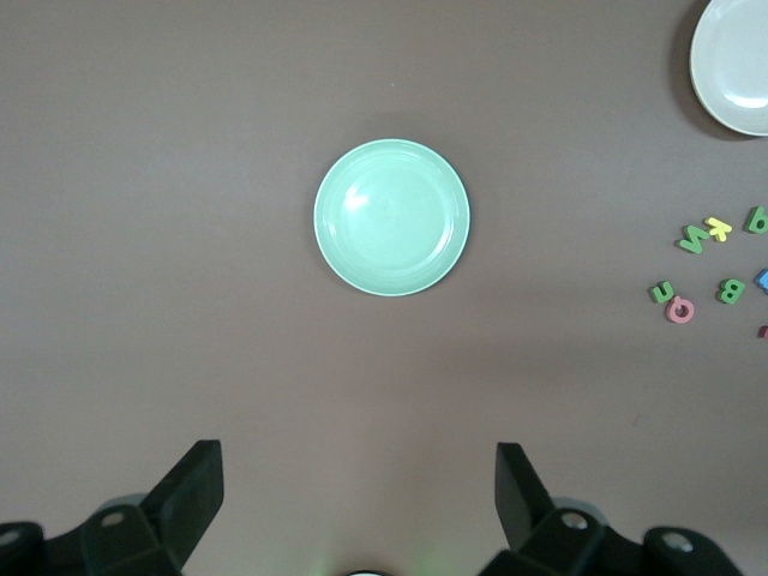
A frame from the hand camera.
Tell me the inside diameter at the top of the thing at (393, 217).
18.9 centimeters
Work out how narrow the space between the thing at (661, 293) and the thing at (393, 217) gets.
26.0 centimeters
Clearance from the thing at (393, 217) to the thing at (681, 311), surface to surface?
29.1 centimeters
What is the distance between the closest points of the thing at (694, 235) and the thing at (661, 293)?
4.6 centimeters
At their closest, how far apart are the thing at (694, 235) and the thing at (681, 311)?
6.1 centimeters
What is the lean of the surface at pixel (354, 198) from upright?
87°
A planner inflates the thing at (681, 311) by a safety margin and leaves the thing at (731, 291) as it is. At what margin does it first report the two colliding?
3.5 centimeters
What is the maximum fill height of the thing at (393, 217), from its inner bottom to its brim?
2.1 centimeters
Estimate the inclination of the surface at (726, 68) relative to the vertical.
86°
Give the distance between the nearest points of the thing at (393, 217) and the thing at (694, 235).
28.2 centimeters
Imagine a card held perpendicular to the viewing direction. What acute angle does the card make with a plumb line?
82°
